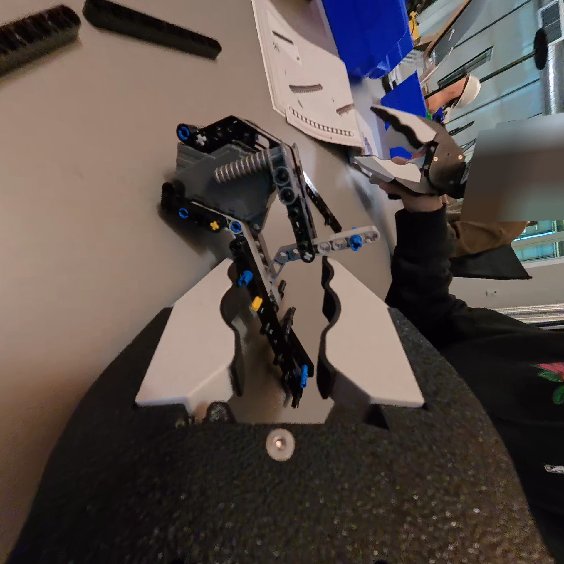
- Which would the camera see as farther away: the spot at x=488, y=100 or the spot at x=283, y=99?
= spot at x=488, y=100
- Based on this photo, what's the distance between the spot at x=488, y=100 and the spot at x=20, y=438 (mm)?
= 7545
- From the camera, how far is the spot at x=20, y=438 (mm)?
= 74
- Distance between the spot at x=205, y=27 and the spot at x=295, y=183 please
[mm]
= 166
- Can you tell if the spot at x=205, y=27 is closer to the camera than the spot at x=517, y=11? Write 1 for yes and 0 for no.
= 1
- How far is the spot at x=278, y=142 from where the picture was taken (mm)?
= 106
